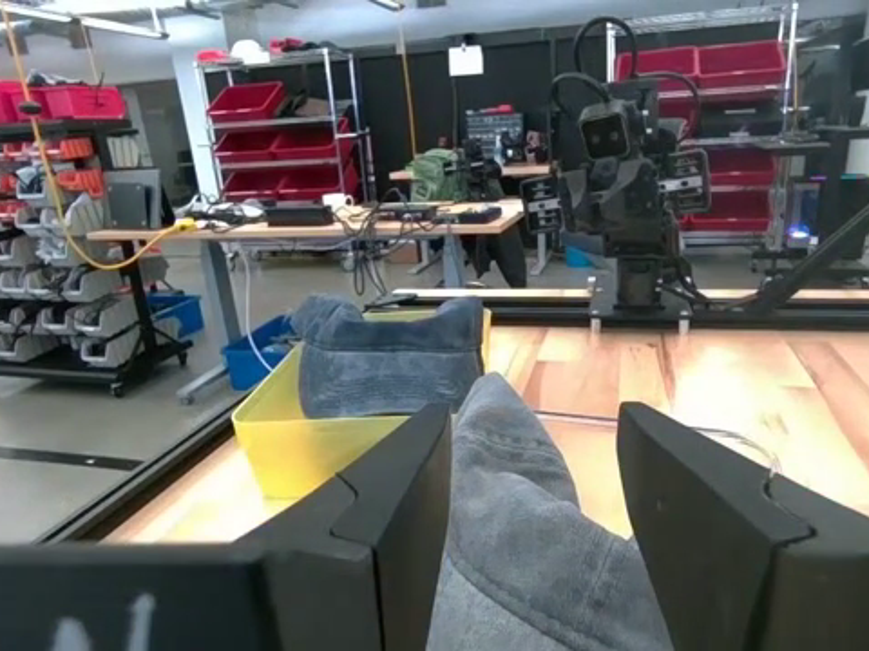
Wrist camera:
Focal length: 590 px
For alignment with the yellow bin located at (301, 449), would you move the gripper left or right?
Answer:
left
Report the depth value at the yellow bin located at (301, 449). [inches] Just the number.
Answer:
16.3
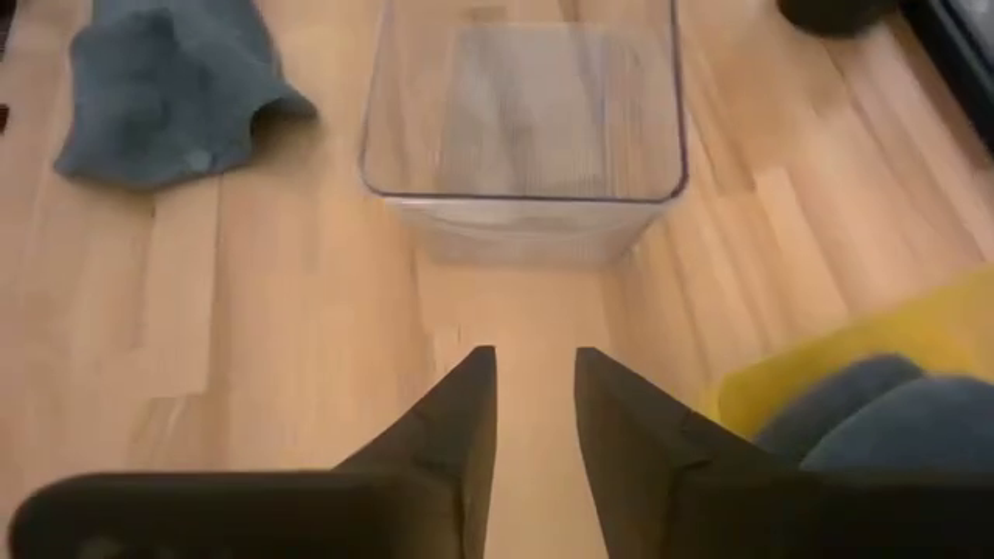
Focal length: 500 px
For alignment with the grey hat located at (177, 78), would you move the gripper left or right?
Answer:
left
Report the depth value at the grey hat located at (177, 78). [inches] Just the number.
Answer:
13.7
